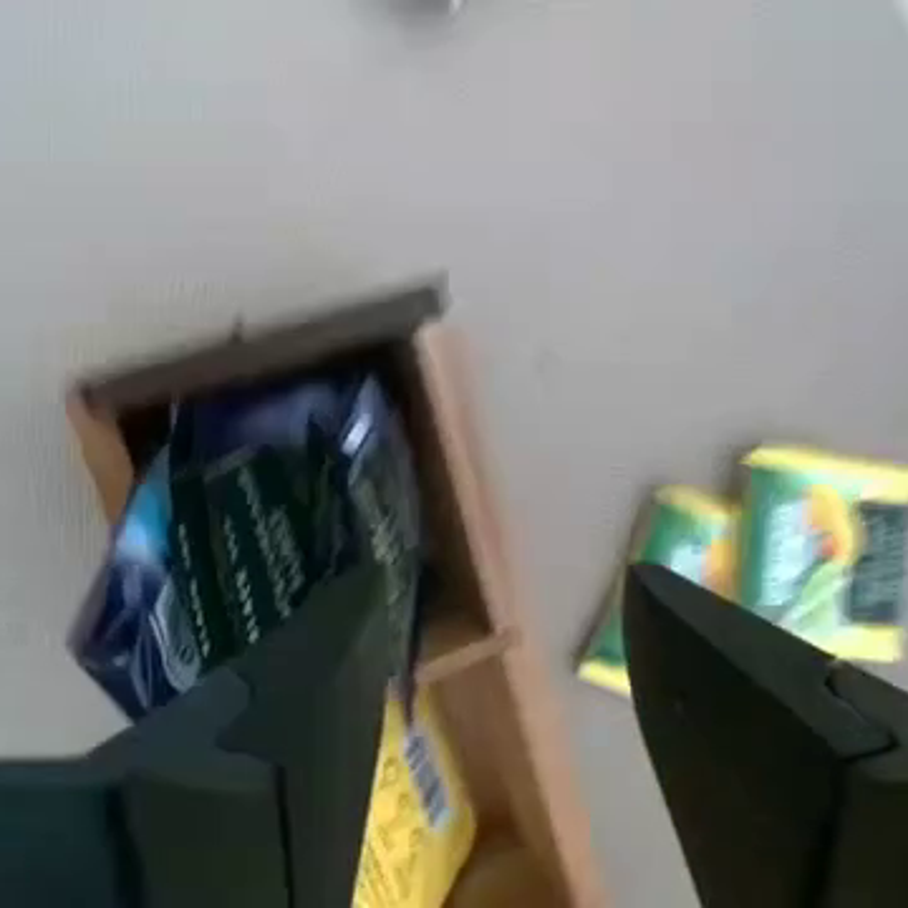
What is the current distance between the fingertips and the dark blue tea sachet seen at [256, 541]? No need to be exact.
Roughly 6cm.

